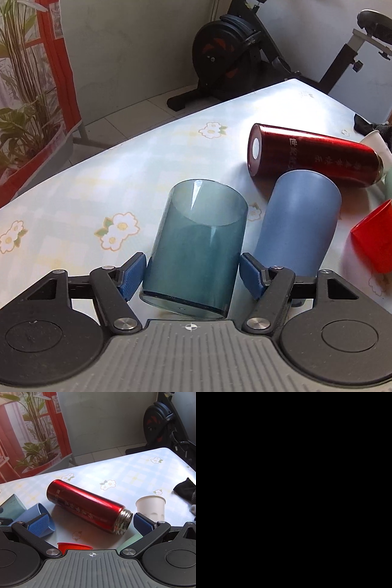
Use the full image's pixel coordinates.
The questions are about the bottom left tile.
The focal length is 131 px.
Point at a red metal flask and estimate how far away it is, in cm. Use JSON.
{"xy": [86, 503], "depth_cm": 25.4}
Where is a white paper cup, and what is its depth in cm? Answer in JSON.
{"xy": [151, 506], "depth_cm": 22.4}
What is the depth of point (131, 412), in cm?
120.0
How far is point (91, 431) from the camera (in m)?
1.301
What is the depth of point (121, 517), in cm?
22.2
